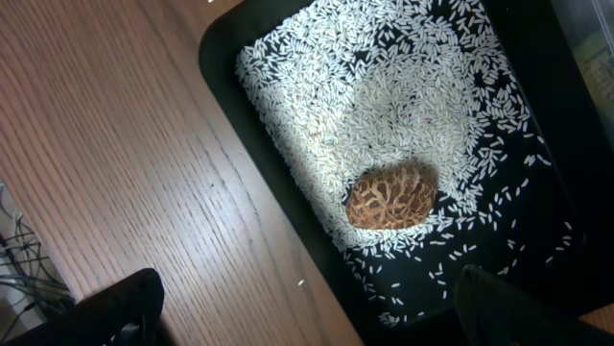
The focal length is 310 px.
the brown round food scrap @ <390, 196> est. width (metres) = 0.043
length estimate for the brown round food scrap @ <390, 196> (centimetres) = 6.4
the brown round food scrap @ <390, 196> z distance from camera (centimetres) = 20.7
